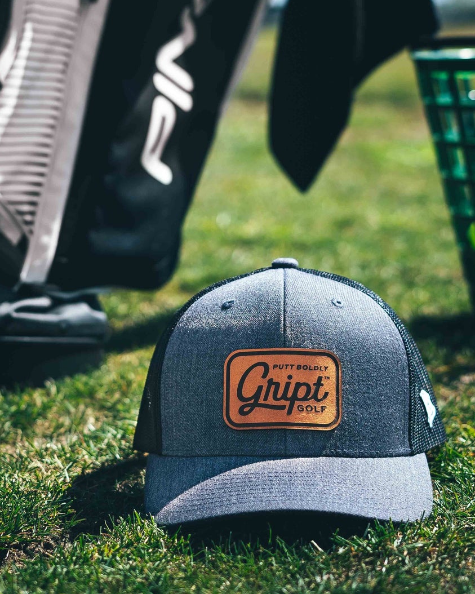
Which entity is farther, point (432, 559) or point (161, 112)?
point (161, 112)

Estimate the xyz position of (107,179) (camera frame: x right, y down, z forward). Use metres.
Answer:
(-0.33, -0.29, 2.18)

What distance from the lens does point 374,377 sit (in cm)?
138

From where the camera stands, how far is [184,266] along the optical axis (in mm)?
3245

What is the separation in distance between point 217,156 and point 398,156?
51.0 inches

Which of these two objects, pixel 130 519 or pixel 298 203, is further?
pixel 298 203

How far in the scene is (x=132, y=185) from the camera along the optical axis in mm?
2209

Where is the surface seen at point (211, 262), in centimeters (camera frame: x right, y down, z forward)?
(-10, -13, 330)

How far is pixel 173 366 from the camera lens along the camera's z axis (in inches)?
55.6

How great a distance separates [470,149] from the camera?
2.37 meters

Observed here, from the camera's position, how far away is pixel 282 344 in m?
1.36

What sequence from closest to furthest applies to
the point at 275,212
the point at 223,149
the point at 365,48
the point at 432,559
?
the point at 432,559, the point at 365,48, the point at 275,212, the point at 223,149

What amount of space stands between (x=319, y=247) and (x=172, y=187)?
1.27m

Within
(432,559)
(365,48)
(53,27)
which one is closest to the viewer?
(432,559)

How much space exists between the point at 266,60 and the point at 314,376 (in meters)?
14.9

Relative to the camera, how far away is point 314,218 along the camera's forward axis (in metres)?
4.06

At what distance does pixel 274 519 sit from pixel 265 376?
276mm

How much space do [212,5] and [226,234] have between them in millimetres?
1435

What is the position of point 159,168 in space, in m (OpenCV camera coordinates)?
(-0.20, -0.33, 2.27)

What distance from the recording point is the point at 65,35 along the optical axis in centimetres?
208

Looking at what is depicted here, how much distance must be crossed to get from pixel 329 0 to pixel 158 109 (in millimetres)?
635

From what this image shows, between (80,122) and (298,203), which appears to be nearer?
(80,122)

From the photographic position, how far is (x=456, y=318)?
8.83ft
